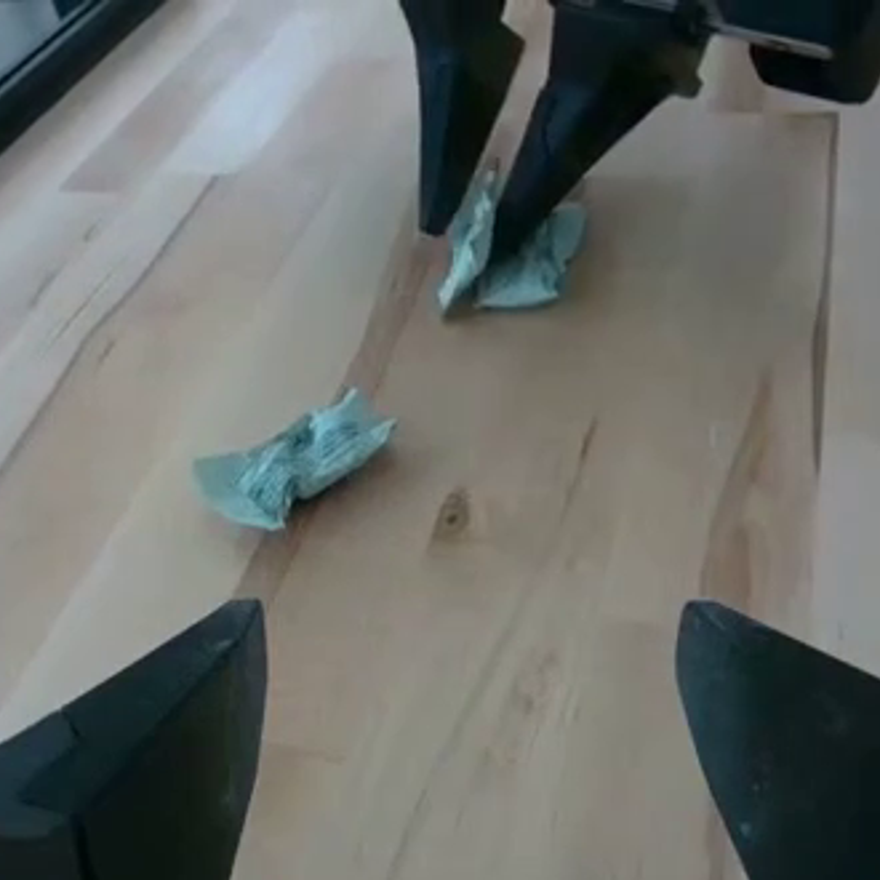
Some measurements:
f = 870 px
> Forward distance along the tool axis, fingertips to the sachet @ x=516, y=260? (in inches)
7.1 inches
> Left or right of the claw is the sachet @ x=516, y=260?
right
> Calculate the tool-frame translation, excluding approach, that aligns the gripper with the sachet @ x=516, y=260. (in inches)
right 1.0 inches, then up 1.2 inches
